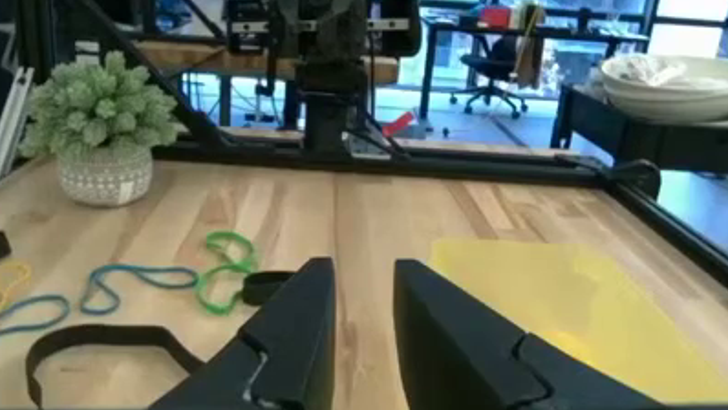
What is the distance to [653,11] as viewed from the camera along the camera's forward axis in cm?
446.8

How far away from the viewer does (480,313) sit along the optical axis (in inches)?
3.33

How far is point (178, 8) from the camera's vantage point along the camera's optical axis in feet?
7.570

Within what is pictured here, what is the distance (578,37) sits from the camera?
12.808 feet

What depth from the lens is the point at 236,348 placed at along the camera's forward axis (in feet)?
0.224

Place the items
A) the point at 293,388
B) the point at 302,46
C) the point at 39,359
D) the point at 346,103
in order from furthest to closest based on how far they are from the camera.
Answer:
1. the point at 346,103
2. the point at 302,46
3. the point at 39,359
4. the point at 293,388

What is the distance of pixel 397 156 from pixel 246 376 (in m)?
0.719

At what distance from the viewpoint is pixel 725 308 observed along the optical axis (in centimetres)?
52.1

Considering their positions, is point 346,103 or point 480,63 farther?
point 480,63

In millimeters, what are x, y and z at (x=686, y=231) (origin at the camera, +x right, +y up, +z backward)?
(330, -27, -636)

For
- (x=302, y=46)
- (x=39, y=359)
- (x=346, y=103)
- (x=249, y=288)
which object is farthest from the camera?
(x=346, y=103)

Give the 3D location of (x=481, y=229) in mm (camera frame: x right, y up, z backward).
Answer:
(120, -25, -627)

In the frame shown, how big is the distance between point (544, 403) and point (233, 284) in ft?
1.418

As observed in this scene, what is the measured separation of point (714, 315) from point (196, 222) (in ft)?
1.508

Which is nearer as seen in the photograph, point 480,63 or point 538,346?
point 538,346

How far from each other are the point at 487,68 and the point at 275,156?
342.6cm

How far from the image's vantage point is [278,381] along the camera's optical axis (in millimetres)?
63

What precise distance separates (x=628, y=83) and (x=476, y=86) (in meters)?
2.885

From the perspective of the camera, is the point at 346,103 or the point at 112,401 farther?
the point at 346,103

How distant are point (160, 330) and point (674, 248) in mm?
516

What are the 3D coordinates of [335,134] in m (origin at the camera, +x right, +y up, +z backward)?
(-0.037, 0.090, -0.756)

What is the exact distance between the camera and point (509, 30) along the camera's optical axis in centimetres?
375.4

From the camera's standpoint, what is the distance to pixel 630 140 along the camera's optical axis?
1.285 meters
